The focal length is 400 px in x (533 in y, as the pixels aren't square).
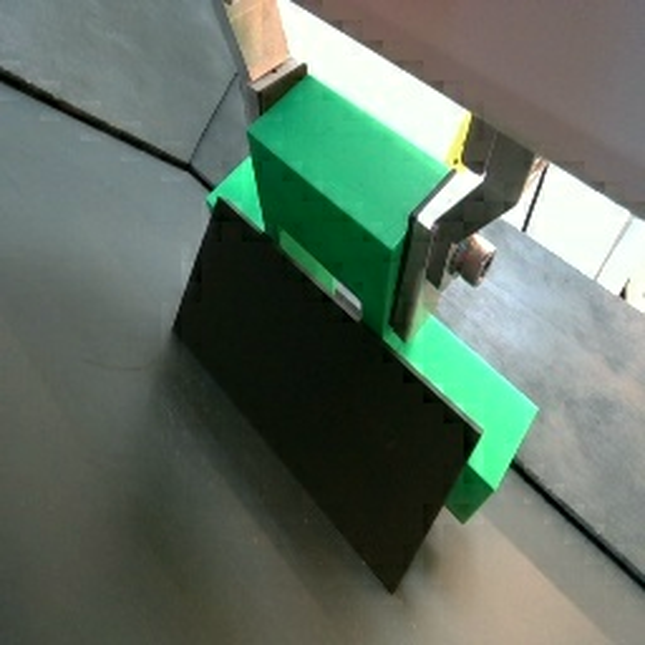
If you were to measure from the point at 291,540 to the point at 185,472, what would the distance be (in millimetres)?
35

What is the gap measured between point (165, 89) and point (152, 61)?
0.080ft

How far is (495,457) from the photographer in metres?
0.186

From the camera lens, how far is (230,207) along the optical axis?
0.519ft

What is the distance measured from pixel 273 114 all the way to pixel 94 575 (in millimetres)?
150

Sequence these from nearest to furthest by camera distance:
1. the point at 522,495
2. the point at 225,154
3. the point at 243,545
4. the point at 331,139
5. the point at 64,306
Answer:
the point at 243,545
the point at 64,306
the point at 331,139
the point at 522,495
the point at 225,154

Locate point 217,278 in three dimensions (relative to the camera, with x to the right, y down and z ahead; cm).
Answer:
(-4.0, -1.4, 16.1)

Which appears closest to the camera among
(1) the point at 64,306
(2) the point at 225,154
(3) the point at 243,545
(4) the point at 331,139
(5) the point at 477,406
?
(3) the point at 243,545

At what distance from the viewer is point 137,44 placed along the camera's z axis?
1.391 ft

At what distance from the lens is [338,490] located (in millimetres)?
135

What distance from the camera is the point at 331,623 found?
103 mm

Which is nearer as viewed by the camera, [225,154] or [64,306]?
[64,306]

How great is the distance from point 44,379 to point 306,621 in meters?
0.087

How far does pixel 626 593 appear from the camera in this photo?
25.1 cm

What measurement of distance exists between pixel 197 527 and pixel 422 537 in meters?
0.067

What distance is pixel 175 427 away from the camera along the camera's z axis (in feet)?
0.415

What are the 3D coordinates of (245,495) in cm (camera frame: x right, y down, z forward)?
(-2.1, 3.9, 12.2)

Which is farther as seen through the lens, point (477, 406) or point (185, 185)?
point (185, 185)

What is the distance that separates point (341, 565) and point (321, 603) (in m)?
0.017

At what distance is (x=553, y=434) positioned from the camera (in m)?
0.325

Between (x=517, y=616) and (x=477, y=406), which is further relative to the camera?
(x=477, y=406)

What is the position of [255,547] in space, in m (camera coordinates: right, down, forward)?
(-0.016, 0.046, 0.108)

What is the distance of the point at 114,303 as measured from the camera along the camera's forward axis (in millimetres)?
161
